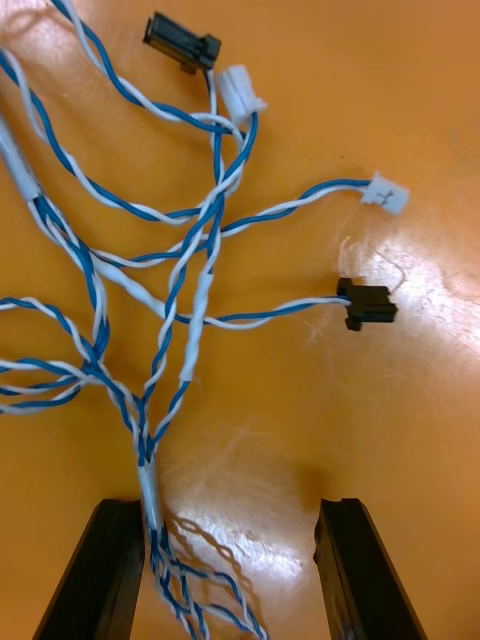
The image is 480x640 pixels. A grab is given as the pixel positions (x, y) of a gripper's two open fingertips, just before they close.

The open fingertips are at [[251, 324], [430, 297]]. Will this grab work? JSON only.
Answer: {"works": true}

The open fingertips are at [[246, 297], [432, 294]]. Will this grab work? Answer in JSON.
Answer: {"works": true}

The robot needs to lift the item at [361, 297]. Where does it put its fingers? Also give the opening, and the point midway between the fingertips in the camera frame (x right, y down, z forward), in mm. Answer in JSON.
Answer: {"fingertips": [[339, 353], [352, 245]], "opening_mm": 25, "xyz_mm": [25, -4, 88]}

